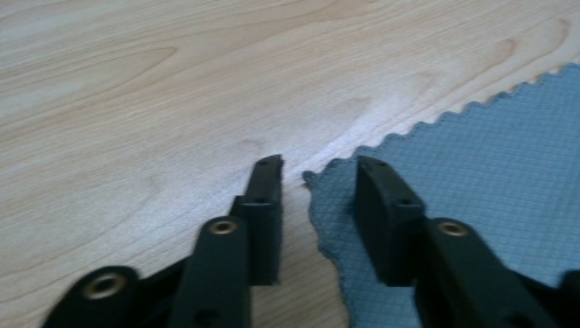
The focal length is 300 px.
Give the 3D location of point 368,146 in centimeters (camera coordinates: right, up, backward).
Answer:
(3.2, 0.7, -12.2)

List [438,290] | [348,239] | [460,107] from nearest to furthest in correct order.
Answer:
[438,290] < [348,239] < [460,107]

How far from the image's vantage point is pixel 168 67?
0.446 feet

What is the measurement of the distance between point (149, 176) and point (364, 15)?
12.7cm

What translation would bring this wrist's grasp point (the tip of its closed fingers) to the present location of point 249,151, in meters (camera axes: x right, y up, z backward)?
(-0.026, 0.013, -0.007)

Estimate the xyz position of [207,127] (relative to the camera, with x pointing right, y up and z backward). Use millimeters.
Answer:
(-35, 15, -124)

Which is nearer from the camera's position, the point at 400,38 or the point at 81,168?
the point at 81,168

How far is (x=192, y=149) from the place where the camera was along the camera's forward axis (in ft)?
0.394

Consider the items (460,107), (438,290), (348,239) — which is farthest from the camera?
(460,107)

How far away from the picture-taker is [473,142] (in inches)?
4.84

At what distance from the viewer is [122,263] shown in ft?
0.338

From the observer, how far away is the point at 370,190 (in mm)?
82

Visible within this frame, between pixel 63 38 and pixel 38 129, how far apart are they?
5.0 cm

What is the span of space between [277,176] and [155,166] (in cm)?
5.8

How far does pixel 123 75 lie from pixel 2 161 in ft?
0.189

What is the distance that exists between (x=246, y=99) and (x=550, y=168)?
128 millimetres

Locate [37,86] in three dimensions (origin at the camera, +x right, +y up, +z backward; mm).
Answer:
(-112, 35, -131)

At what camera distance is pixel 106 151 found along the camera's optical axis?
120mm

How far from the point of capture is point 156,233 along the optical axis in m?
0.107

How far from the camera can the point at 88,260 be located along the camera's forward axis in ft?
0.339

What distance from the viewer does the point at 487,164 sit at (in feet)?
0.391

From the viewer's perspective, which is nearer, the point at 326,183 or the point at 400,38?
the point at 326,183

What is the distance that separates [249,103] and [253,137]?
0.055 ft

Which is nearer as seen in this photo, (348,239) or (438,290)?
(438,290)

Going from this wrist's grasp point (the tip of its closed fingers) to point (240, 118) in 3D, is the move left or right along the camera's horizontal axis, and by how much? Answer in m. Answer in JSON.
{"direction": "left", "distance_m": 0.031}

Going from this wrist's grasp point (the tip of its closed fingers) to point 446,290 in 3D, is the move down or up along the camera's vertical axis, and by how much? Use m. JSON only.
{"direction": "down", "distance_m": 0.016}

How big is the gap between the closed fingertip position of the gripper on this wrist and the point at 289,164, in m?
0.013
